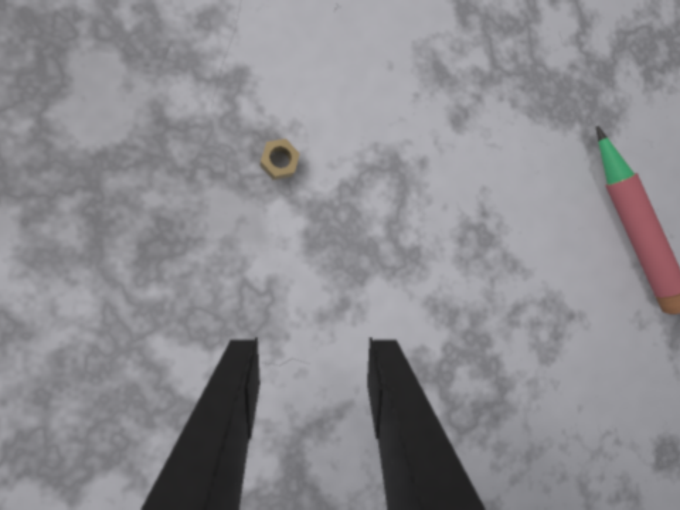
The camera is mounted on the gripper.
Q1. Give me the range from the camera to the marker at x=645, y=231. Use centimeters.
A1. 19.8 cm

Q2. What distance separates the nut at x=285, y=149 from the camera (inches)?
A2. 6.6 in

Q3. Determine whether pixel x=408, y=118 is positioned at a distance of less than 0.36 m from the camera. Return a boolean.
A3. true

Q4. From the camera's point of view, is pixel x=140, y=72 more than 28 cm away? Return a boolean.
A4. false

